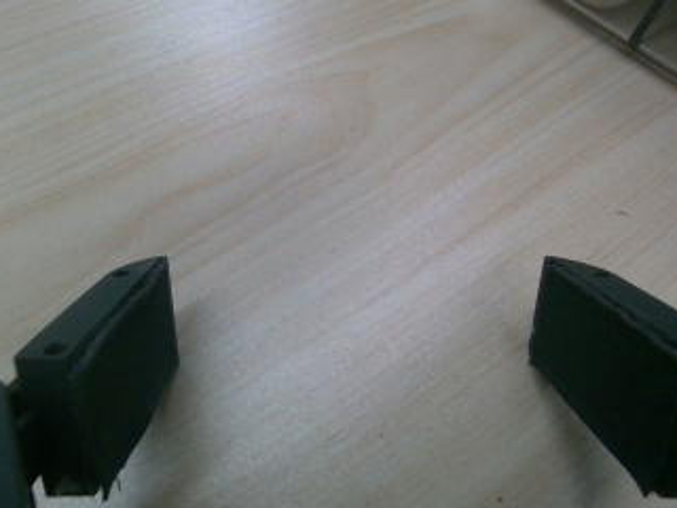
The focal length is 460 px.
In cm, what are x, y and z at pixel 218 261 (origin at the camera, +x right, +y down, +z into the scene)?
(-3.1, 0.2, 11.6)

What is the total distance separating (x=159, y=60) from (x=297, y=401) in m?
0.120

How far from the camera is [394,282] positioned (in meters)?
0.116

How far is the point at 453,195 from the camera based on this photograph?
130 millimetres

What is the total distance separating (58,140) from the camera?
13.2 centimetres

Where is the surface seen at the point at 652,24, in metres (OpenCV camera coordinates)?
(0.108, -0.079, 0.165)

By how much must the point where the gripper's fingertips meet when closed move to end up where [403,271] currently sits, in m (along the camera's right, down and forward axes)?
(0.014, -0.003, 0.004)

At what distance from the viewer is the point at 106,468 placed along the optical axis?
63 millimetres

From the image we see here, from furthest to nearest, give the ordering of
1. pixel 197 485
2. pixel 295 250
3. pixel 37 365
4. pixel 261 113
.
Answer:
pixel 261 113, pixel 295 250, pixel 197 485, pixel 37 365

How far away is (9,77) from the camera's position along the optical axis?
143 mm

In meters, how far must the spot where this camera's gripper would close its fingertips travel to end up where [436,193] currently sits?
0.038

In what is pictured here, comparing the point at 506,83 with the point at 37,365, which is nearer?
the point at 37,365

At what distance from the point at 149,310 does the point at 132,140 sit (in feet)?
0.251

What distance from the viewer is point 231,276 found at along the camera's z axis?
0.374ft

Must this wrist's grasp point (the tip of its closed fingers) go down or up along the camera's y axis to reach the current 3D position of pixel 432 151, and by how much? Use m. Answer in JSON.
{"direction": "up", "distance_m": 0.038}

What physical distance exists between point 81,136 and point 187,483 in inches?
4.06

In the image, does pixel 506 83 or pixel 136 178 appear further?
pixel 506 83

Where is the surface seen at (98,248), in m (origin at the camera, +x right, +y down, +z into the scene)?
(-0.063, -0.001, 0.115)

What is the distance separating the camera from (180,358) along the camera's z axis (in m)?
0.103

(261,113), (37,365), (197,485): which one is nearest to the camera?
(37,365)

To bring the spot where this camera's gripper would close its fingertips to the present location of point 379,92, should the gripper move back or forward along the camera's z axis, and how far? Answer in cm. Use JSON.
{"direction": "forward", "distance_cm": 3.4}

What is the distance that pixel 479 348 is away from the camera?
0.109 metres

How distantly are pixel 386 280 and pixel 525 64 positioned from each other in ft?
0.313

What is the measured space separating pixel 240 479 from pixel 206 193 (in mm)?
73

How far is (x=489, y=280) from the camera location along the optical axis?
0.118 m

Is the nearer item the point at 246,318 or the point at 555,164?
the point at 246,318

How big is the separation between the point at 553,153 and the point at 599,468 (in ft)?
0.279
